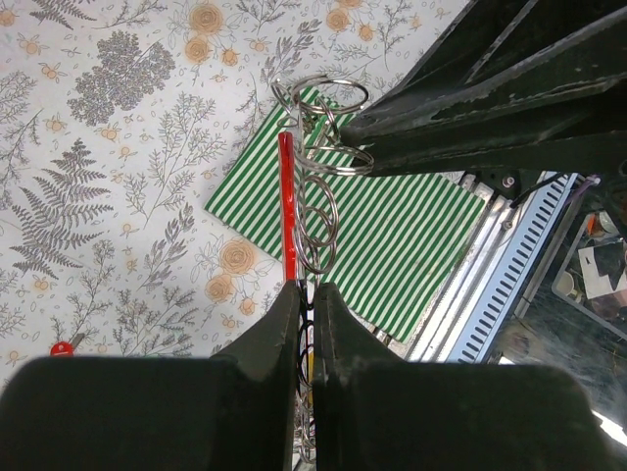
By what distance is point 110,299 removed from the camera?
418mm

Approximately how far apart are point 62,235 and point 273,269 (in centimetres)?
23.6

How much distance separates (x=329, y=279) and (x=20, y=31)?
450 mm

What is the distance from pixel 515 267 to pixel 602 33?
1.436ft

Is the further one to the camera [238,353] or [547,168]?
[547,168]

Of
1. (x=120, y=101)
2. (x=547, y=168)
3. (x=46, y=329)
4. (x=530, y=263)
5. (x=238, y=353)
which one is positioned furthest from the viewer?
(x=530, y=263)

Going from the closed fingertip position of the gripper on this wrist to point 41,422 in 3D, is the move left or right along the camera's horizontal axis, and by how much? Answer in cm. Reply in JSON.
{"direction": "left", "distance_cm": 1.8}

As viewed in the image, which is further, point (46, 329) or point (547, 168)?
point (46, 329)

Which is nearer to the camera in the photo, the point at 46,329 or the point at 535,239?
the point at 46,329

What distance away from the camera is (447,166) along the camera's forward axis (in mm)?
115

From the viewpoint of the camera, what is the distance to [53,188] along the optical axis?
16.52 inches

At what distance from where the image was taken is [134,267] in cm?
42.4

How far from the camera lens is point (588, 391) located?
0.47 m

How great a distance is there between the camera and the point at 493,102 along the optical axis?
0.10 metres

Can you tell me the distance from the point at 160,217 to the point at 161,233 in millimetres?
18

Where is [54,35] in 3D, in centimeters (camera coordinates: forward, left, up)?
(43.2, 30.0, 23.5)

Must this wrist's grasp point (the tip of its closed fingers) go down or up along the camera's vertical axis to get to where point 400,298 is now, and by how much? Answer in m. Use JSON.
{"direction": "down", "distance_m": 0.050}

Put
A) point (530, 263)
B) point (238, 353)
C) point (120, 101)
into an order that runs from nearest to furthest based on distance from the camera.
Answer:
point (238, 353) → point (120, 101) → point (530, 263)

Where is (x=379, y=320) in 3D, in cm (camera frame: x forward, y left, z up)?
(44.4, -7.4, -9.3)

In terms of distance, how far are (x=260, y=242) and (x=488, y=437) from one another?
1.349 feet

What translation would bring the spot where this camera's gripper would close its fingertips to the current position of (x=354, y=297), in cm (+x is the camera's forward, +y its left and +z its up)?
(29.3, -4.8, -4.8)

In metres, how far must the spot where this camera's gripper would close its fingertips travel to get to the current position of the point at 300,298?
0.03

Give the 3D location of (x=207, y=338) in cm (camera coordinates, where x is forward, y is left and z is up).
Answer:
(42.7, 12.2, -10.9)

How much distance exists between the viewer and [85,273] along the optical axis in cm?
41.7

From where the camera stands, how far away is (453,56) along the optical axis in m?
0.13

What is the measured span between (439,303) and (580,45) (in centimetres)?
40.1

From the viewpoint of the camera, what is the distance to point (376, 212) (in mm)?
453
